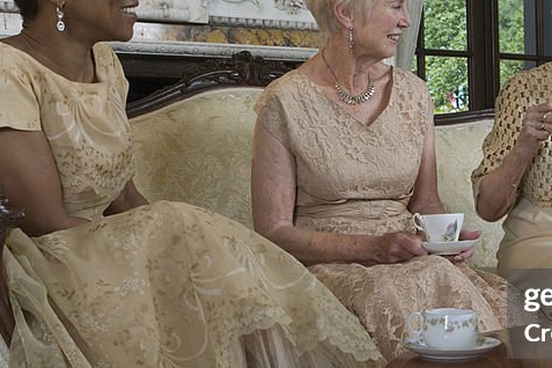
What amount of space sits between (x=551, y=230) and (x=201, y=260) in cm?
110

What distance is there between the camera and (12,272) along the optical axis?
2.07m

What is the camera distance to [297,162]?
8.83 feet

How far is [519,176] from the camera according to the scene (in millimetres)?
2837

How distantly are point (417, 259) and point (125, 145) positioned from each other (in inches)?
26.7

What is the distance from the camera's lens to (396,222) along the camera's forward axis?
271 centimetres

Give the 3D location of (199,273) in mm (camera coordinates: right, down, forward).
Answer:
(-138, 164, 2095)

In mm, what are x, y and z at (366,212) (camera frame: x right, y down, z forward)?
(214, 67, 2684)

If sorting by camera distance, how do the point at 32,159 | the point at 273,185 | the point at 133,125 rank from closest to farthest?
the point at 32,159 < the point at 273,185 < the point at 133,125

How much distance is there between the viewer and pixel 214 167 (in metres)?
3.19

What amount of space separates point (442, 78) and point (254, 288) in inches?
152

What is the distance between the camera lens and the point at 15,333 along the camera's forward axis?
2038 mm

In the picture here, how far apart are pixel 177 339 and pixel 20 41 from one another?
752 mm

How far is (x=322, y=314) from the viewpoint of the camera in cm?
216

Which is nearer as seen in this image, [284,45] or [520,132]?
[520,132]

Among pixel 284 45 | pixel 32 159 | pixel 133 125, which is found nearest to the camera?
pixel 32 159

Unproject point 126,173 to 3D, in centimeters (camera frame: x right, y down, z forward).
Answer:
(-32, -2, 246)

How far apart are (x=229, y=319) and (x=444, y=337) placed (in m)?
0.43

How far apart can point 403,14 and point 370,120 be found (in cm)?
27

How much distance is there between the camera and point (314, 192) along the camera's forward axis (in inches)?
106

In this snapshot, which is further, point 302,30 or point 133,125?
point 302,30

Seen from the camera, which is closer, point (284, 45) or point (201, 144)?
point (201, 144)

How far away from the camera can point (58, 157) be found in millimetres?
2285
